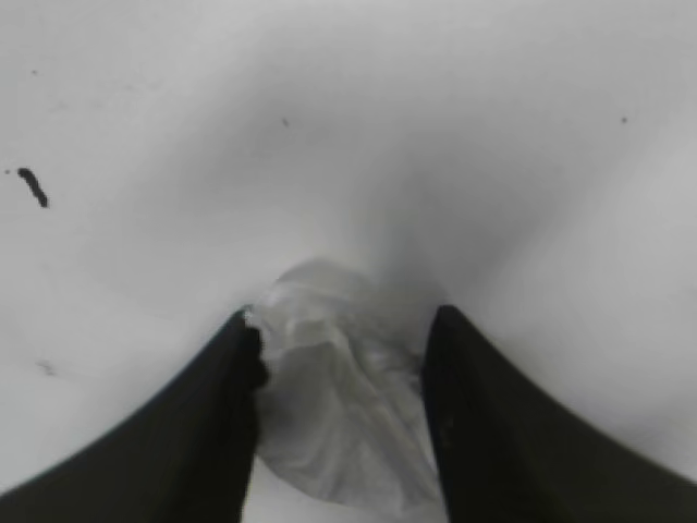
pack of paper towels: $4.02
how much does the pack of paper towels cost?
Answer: the pack of paper towels costs $4.02.
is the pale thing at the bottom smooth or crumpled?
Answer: it looks crumpled, with creases and folds in it.
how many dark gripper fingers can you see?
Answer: two
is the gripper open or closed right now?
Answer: partly open
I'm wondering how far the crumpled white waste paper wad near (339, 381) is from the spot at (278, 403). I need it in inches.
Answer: 0.7
